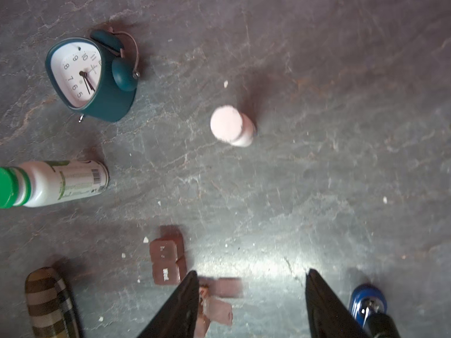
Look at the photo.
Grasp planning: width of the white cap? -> 3.1 cm
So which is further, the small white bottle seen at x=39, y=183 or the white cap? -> the small white bottle
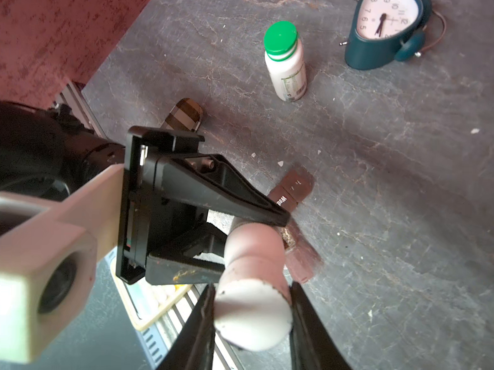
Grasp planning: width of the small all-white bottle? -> 4.7 cm
